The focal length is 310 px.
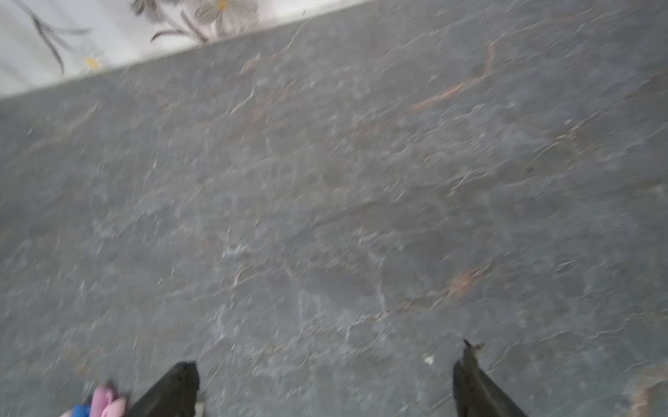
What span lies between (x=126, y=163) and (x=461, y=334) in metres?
0.42

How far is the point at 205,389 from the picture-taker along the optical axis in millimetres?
262

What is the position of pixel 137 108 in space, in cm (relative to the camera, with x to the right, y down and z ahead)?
(-28.6, -13.7, 44.0)

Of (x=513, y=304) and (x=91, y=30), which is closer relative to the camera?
(x=513, y=304)

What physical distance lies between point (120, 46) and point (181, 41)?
11.4 centimetres

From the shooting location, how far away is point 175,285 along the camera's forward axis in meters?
0.31

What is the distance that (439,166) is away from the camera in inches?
11.37

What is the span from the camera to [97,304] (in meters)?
0.32

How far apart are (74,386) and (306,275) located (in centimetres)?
25.0

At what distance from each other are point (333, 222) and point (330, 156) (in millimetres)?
70

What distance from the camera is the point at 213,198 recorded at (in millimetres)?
339

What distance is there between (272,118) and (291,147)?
50mm

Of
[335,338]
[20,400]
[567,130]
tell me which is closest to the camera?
[335,338]

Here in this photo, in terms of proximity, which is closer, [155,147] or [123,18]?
[155,147]

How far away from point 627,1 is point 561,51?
8.0cm

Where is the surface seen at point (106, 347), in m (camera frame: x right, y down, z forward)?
(-0.224, 0.128, 0.301)

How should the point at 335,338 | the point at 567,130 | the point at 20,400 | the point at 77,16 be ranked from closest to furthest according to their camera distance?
1. the point at 335,338
2. the point at 567,130
3. the point at 20,400
4. the point at 77,16

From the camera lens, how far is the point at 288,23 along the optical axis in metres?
0.43

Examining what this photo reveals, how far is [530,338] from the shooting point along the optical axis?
0.22 m

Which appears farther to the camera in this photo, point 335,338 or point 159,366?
point 159,366

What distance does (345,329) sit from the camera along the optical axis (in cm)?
25.3

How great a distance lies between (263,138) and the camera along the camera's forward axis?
13.99 inches

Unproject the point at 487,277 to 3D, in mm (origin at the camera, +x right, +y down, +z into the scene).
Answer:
(116, 48, 244)
